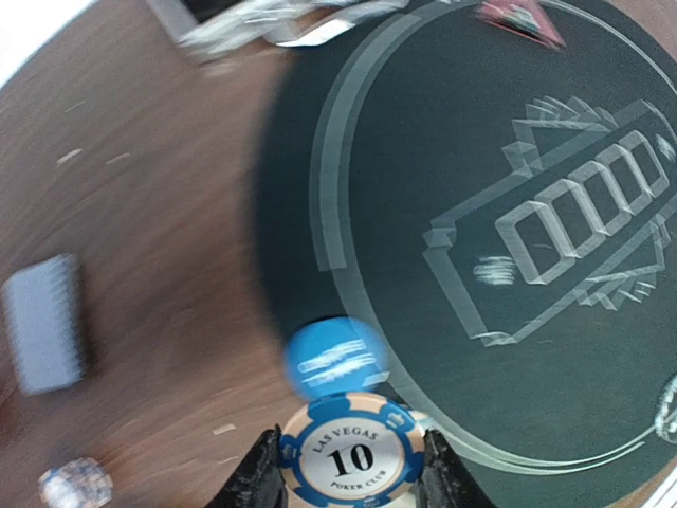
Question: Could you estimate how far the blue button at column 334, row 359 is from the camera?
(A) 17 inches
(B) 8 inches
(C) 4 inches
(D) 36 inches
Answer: B

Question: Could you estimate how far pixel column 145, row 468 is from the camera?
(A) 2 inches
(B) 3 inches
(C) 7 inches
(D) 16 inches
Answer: C

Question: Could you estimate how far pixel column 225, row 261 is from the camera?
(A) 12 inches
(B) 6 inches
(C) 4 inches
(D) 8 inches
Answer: D

